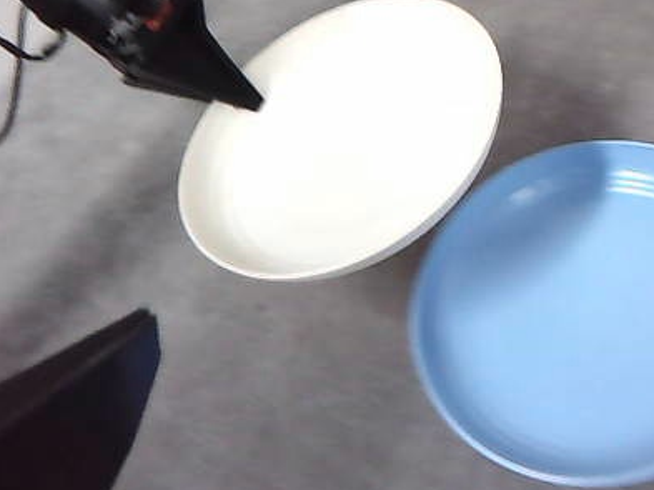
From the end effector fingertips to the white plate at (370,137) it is 32.9 centimetres.
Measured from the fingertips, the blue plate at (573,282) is 31.6 centimetres away.
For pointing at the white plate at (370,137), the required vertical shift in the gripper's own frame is down.
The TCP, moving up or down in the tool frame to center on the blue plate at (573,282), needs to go 15.2 centimetres down.
